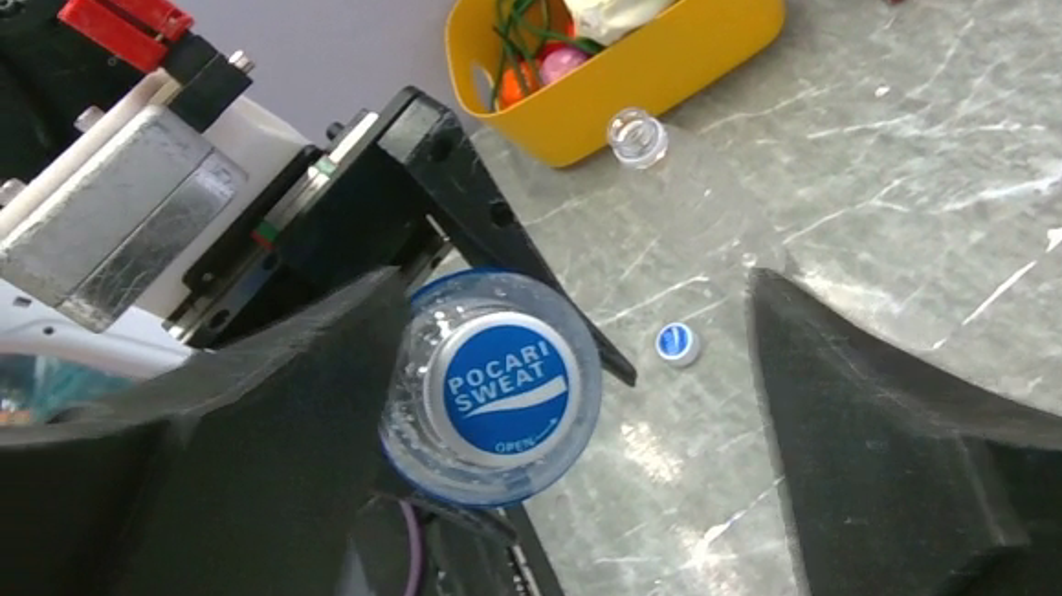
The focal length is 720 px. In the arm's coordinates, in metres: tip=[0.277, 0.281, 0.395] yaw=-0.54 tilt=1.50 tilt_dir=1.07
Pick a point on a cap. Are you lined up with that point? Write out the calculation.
Cap: pixel (679, 347)
Where the gripper would land if it went straight down: (905, 560)
Error right in the image ~ -0.128 m
Error up in the image ~ 0.154 m
Image right, in the arm's axes = (cos(yaw), sin(yaw)) = (cos(-0.54), sin(-0.54)) = (0.858, -0.514)
Image up, in the arm's axes = (-sin(yaw), cos(yaw)) = (0.514, 0.858)
Move = error right * image right + error up * image up = -0.128 * (0.858, -0.514) + 0.154 * (0.514, 0.858) = (-0.031, 0.198) m
Target = tip + move = (0.277, 0.281) + (-0.031, 0.198) = (0.246, 0.479) m
Length of the move = sqrt((-0.031)**2 + 0.198**2) = 0.200 m
Lined up (within 0.02 m)? 0.200 >= 0.02, so no
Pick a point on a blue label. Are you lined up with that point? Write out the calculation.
Blue label: pixel (507, 384)
Where the gripper would land if it went straight down: (905, 560)
Error right in the image ~ -0.016 m
Error up in the image ~ -0.016 m (as if seen from straight overhead; perspective puts the point's pixel above the landing spot)
Image right, in the arm's axes = (cos(yaw), sin(yaw)) = (cos(-0.54), sin(-0.54)) = (0.858, -0.514)
Image up, in the arm's axes = (-sin(yaw), cos(yaw)) = (0.514, 0.858)
Move = error right * image right + error up * image up = -0.016 * (0.858, -0.514) + (-0.016) * (0.514, 0.858) = (-0.022, -0.006) m
Target = tip + move = (0.277, 0.281) + (-0.022, -0.006) = (0.255, 0.275) m
Length of the move = sqrt((-0.022)**2 + (-0.006)**2) = 0.023 m
Lined up (within 0.02 m)? 0.023 >= 0.02, so no
